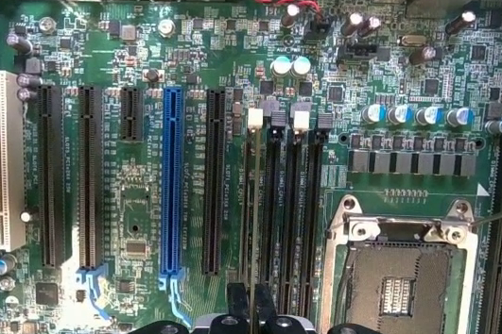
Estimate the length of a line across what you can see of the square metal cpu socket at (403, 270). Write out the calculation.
Real span ≈ 7.5 cm
Edge pixels: (324, 261), (471, 278)
Span in the image = √((471 - 324)² + (278 - 261)²) = 148 px
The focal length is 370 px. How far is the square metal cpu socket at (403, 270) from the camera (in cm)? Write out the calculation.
Depth = focal length × real span / span in the image = 370 × 7.5 / 148 = 18.8 cm
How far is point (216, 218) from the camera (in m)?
0.182
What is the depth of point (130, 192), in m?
0.187
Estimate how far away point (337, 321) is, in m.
0.191
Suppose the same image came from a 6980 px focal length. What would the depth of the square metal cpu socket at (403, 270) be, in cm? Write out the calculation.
Depth = focal length × real span / span in the image = 6980 × 7.5 / 148 = 353.7 cm
